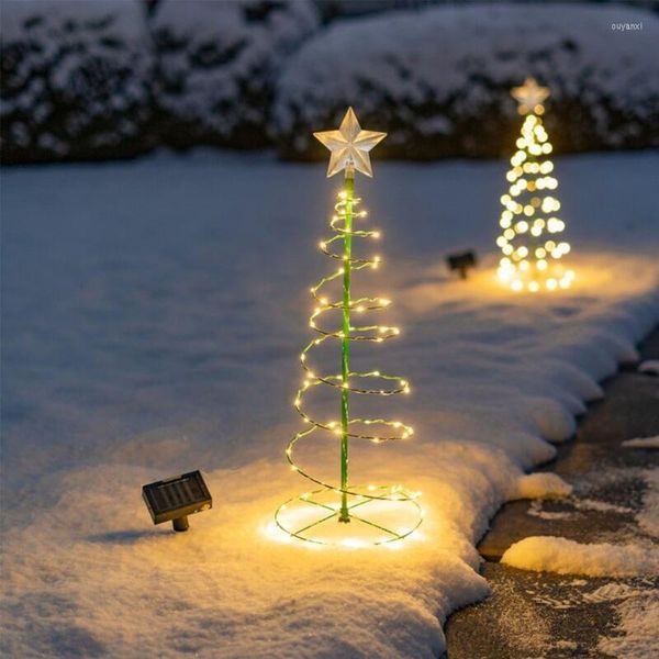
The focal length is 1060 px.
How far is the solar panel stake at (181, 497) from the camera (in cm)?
379.5
